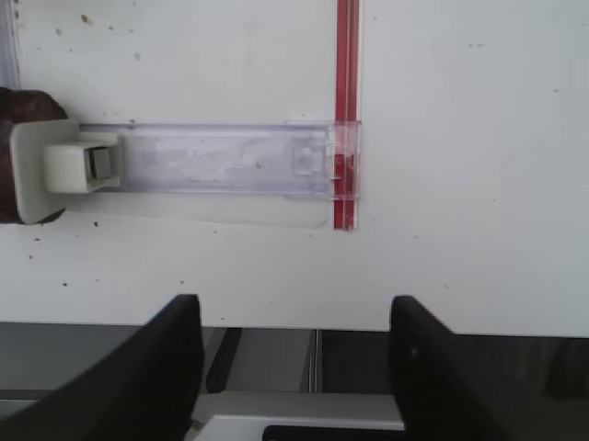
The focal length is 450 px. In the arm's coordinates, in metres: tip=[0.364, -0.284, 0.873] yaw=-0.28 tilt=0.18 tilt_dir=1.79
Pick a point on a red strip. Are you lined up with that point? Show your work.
Red strip: pixel (344, 184)
Where the gripper would land: (314, 222)
Offset right in the picture ≈ 0.015 m
Offset up in the picture ≈ 0.021 m
Picture right, in the arm's axes = (cos(yaw), sin(yaw)) = (cos(-0.28), sin(-0.28)) = (0.961, -0.276)
Picture up, in the arm's axes = (-sin(yaw), cos(yaw)) = (0.276, 0.961)
Move = offset right × picture right + offset up × picture up = 0.015 × (0.961, -0.276) + 0.021 × (0.276, 0.961) = (0.020, 0.016) m
Goal = tip + move = (0.364, -0.284) + (0.020, 0.016) = (0.384, -0.268) m
Distance to move = √(0.020² + 0.016²) = 0.026 m
Lined up (within 0.02 m)? 0.026 ≥ 0.02, so no
